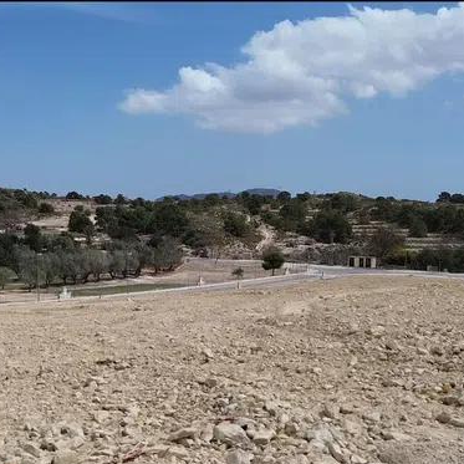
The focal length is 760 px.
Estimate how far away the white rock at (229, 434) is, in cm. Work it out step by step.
Opposite edges: (213, 430), (249, 440)
Real size ≈ 35.4 cm
Size in pixels = √((249 - 213)² + (440 - 430)²) = 37 px
Depth = focal length · real size / size in pixels = 760 · 35.4 / 37 = 727.1 cm
